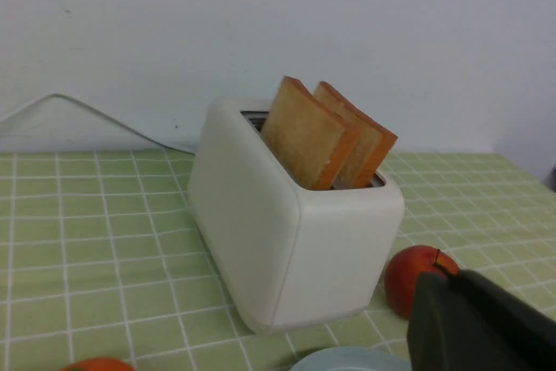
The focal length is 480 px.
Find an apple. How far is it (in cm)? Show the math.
Position in the image: (414, 260)
Edges: (387, 300), (439, 250)
Span in pixels = √((439 - 387)² + (300 - 250)²) = 72 px
Physical span ≈ 7.9 cm
Depth = focal length × physical span / span in pixels = 480 × 7.9 / 72 = 52.7 cm
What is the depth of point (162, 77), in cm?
67.2
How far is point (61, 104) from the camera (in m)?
0.642
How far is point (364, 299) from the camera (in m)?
0.473
